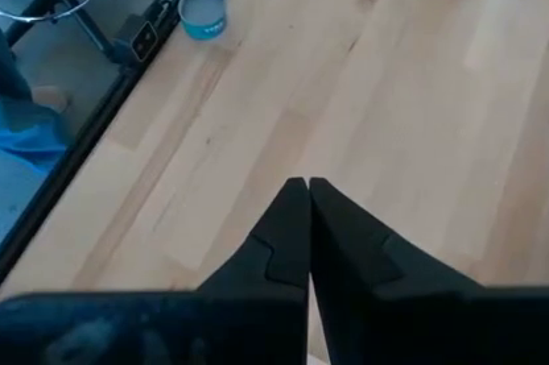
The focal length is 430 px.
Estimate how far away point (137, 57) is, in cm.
55.3
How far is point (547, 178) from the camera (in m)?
0.514
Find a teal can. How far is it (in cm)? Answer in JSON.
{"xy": [202, 8], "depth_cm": 57.8}
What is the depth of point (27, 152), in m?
1.203
